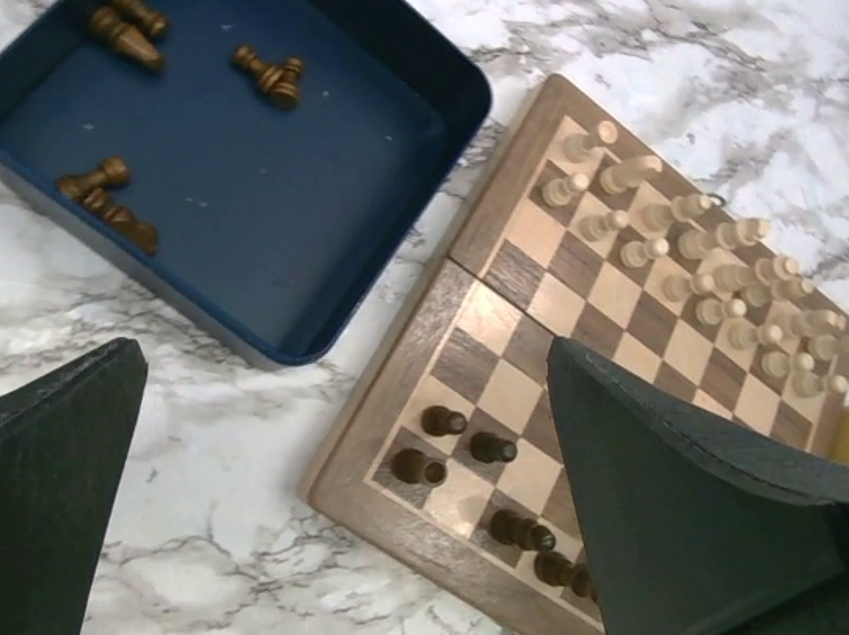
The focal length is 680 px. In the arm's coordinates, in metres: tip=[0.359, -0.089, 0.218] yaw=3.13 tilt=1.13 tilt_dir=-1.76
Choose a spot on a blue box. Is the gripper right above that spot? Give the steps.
Blue box: pixel (280, 195)
Where the gripper would land: (216, 394)
Gap right in the image ≈ 0.028 m
Gap up in the image ≈ 0.104 m
Image right, in the arm's axes = (cos(yaw), sin(yaw)) = (cos(3.13), sin(3.13)) = (-1.000, 0.012)
Image up, in the arm's axes = (-sin(yaw), cos(yaw)) = (-0.012, -1.000)
Move = gap right × image right + gap up × image up = 0.028 × (-1.000, 0.012) + 0.104 × (-0.012, -1.000) = (-0.029, -0.104) m
New position = tip + move = (0.359, -0.089) + (-0.029, -0.104) = (0.330, -0.193) m
Length of the move = √((-0.029)² + (-0.104)²) = 0.108 m
Lined up (within 0.02 m)? 0.108 ≥ 0.02, so no
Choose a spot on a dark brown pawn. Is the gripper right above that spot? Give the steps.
Dark brown pawn: pixel (413, 469)
Where the gripper would land: (216, 394)
Gap right in the image ≈ 0.087 m
Gap up in the image ≈ -0.036 m
Image right, in the arm's axes = (cos(yaw), sin(yaw)) = (cos(3.13), sin(3.13)) = (-1.000, 0.012)
Image up, in the arm's axes = (-sin(yaw), cos(yaw)) = (-0.012, -1.000)
Move = gap right × image right + gap up × image up = 0.087 × (-1.000, 0.012) + (-0.036) × (-0.012, -1.000) = (-0.087, 0.037) m
New position = tip + move = (0.359, -0.089) + (-0.087, 0.037) = (0.272, -0.052) m
Length of the move = √((-0.087)² + 0.037²) = 0.095 m
Lined up (within 0.02 m)? 0.095 ≥ 0.02, so no
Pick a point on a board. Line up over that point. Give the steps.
Board: pixel (524, 283)
Where the gripper would land: (216, 394)
Gap right in the image ≈ 0.161 m
Gap up in the image ≈ 0.061 m
Image right, in the arm's axes = (cos(yaw), sin(yaw)) = (cos(3.13), sin(3.13)) = (-1.000, 0.012)
Image up, in the arm's axes = (-sin(yaw), cos(yaw)) = (-0.012, -1.000)
Move = gap right × image right + gap up × image up = 0.161 × (-1.000, 0.012) + 0.061 × (-0.012, -1.000) = (-0.162, -0.059) m
New position = tip + move = (0.359, -0.089) + (-0.162, -0.059) = (0.197, -0.148) m
Length of the move = √((-0.162)² + (-0.059)²) = 0.172 m
Already lined up (within 0.02 m)? 0.172 ≥ 0.02, so no
